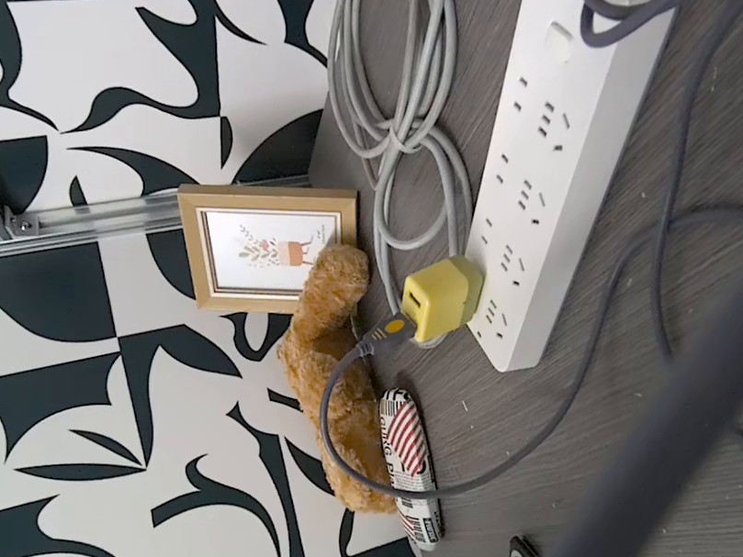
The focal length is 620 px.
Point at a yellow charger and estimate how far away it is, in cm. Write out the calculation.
Position in the image: (443, 294)
Edge pixels: (406, 317), (484, 278)
Apparent size = √((484 − 406)² + (317 − 278)²) = 87 px
True size ≈ 5.5 cm
Depth = focal length × true size / apparent size = 620 × 5.5 / 87 = 39.2 cm
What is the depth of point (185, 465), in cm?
75.2
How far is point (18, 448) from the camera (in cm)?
71.0
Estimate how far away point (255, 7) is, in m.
0.588
